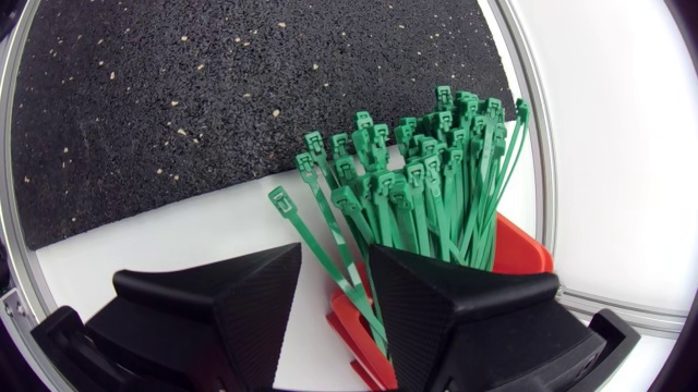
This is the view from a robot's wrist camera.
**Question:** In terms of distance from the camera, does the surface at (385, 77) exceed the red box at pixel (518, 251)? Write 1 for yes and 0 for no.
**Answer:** 1

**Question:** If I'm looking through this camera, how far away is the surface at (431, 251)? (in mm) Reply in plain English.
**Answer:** The estimated depth of the surface at (431, 251) from the camera is 124 mm.

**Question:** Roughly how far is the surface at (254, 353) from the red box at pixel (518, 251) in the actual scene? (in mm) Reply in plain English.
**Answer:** Straight-line distance, the surface at (254, 353) to the red box at pixel (518, 251): 183 mm.

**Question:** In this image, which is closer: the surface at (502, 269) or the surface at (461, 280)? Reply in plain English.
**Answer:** Looking at the surface at (502, 269) and the surface at (461, 280), the camera sits closer to the surface at (461, 280).

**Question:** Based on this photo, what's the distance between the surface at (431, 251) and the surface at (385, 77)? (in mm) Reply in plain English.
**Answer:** Between the surface at (431, 251) and the surface at (385, 77), the distance is 143 mm.

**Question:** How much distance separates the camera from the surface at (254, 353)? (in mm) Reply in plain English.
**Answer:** Along the camera's viewing axis, the surface at (254, 353) is 70 mm out.

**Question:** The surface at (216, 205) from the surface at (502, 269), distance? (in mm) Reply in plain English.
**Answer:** Going straight from the surface at (216, 205) to the surface at (502, 269) covers 221 mm.

